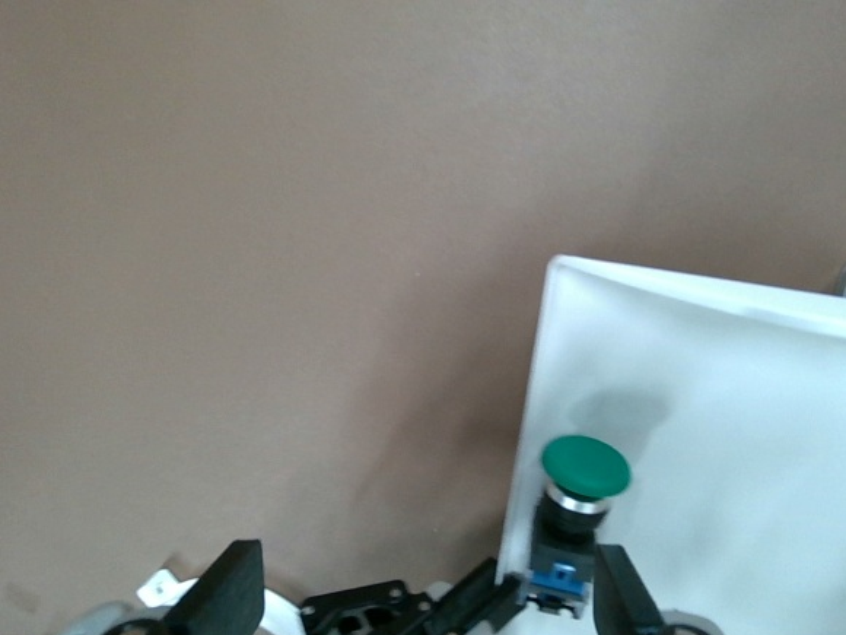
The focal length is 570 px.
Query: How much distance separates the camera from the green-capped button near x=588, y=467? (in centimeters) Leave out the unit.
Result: 22.4
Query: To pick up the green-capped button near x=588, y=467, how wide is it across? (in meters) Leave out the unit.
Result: 0.035
